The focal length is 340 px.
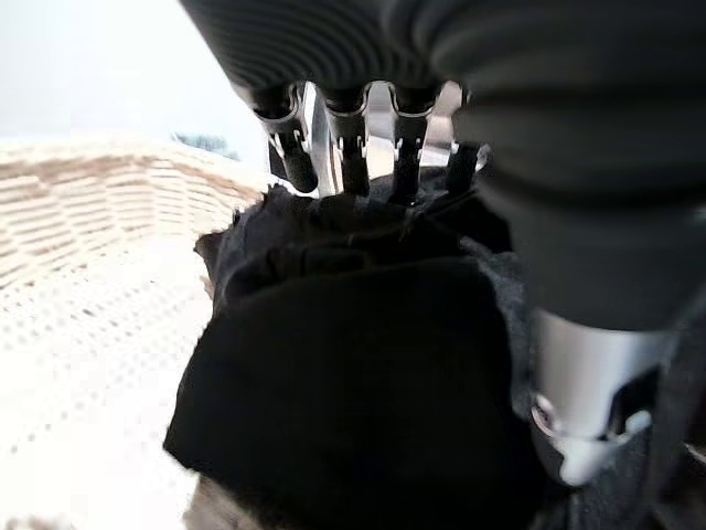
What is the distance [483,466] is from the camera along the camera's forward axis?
9.5cm

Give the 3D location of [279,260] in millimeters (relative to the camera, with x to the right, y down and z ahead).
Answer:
(-29, -9, 124)

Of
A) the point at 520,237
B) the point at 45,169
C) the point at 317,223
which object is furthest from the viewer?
the point at 45,169

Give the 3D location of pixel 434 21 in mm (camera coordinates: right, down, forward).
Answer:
(12, -43, 56)

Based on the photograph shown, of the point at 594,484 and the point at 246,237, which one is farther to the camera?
the point at 246,237

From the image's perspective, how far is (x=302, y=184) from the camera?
16.1cm

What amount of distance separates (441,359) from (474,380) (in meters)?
0.011

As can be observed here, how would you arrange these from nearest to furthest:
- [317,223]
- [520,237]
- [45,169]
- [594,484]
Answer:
[520,237], [594,484], [317,223], [45,169]

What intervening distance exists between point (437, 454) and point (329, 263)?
0.067m

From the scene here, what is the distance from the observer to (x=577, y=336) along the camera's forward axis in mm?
67

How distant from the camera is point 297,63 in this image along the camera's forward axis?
0.082m

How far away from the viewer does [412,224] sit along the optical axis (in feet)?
0.396

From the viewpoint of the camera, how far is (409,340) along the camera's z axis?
4.08 inches

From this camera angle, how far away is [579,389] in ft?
0.245

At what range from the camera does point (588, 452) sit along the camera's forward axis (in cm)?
8.2

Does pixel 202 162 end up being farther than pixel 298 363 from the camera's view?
Yes

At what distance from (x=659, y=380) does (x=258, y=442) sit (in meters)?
0.100

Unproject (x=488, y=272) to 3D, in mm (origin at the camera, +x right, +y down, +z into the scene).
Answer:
(39, -4, 107)

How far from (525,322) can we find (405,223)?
0.050 meters

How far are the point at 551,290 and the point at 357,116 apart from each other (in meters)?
0.103

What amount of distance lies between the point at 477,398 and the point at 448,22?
8.8cm

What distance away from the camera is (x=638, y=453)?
0.304ft

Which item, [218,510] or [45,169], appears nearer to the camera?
[218,510]
